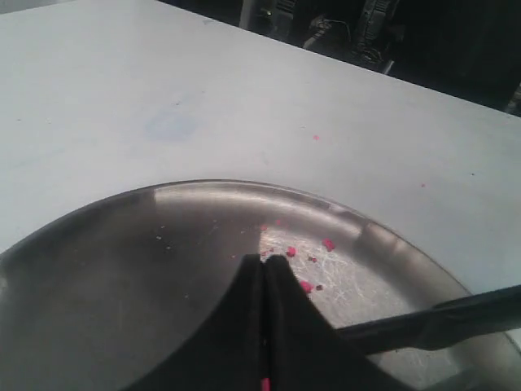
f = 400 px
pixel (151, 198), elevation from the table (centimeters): 1.6
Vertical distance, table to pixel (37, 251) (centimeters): 1.7
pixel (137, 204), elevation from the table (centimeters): 1.5
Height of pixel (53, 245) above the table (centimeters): 1.6
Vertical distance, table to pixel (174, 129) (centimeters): 0.0
